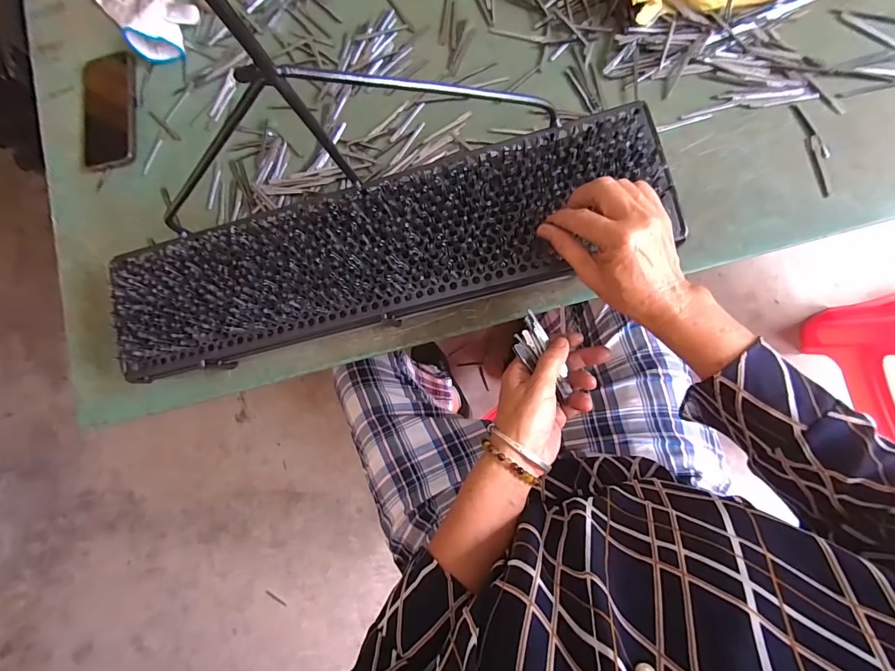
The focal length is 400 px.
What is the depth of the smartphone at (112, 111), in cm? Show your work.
Edges: (109, 54), (109, 169)
Actual span across the line of sight ≈ 15.6 cm
Span in pixels = 169 − 54 = 115 px
Distance = focal length × actual span ÷ span in pixels = 400 × 15.6 ÷ 115 = 54.3 cm
